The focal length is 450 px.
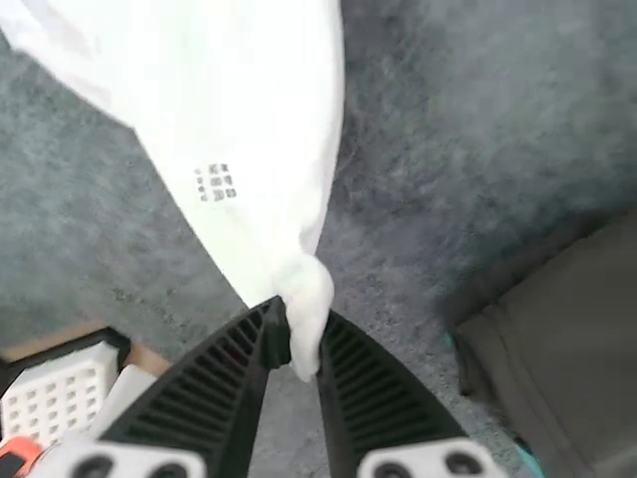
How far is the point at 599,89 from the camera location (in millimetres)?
197

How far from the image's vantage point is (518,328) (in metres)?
0.186

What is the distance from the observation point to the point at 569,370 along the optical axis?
198 mm

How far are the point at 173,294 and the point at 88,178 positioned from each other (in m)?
0.067

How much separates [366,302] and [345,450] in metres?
0.152

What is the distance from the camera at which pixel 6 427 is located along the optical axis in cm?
23.0

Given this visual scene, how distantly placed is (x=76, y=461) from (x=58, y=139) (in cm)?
16.7

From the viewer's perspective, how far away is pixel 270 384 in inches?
9.81

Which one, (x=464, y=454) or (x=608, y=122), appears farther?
(x=608, y=122)

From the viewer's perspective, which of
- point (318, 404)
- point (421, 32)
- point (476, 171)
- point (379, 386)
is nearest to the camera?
point (379, 386)

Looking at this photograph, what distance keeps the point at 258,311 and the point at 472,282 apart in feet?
0.377

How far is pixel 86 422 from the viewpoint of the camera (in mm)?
229

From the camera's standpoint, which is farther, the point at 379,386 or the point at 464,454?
the point at 379,386

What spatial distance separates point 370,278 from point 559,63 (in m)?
0.127

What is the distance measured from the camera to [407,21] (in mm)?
183

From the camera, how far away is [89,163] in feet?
0.654

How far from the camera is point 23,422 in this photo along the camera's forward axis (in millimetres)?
229

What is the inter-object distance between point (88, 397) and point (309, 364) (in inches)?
6.44

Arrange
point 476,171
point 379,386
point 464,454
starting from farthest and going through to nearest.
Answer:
1. point 476,171
2. point 379,386
3. point 464,454

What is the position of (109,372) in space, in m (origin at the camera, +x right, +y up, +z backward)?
(-0.111, -0.068, -0.229)

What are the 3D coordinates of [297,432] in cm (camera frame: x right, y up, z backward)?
(-1.8, -11.3, -26.3)

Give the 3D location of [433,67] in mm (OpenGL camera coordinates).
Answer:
(44, 73, -190)
